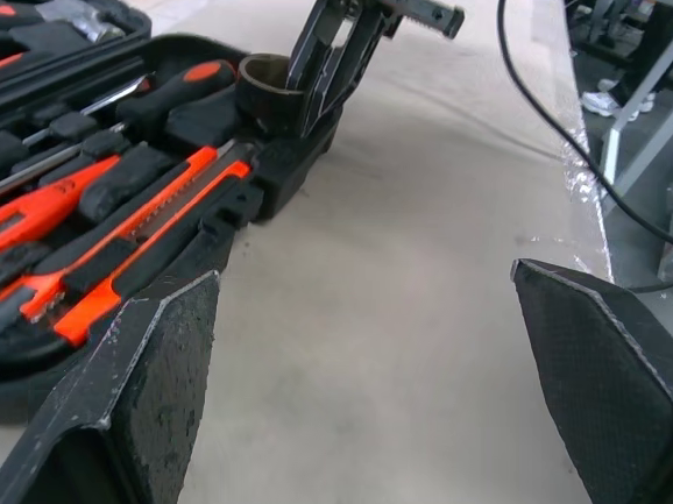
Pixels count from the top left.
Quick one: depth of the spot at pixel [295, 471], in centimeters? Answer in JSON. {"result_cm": 15}
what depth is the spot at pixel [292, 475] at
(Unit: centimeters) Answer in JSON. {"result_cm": 15}
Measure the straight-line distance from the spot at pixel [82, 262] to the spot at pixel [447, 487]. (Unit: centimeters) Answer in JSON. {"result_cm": 16}
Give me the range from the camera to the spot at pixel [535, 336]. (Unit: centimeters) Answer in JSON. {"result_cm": 9}
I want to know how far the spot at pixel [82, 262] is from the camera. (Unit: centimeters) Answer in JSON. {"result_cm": 17}
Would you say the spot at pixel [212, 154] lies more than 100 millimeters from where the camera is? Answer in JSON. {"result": true}
